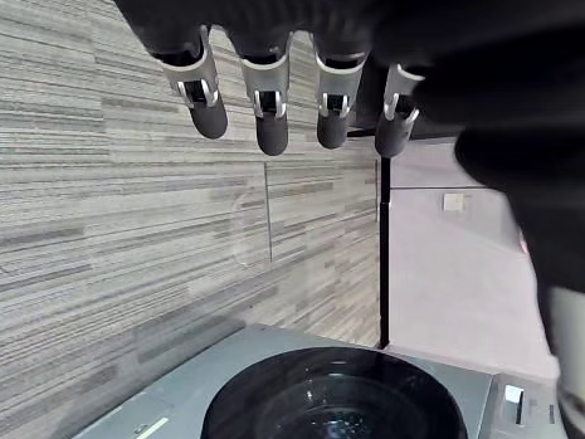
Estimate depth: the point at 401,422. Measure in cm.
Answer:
About 60.9 centimeters.
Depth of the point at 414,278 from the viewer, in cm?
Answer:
185.0 centimeters.
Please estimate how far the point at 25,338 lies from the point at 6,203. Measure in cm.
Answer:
About 21.7 centimeters apart.
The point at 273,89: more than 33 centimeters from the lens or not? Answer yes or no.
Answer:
No
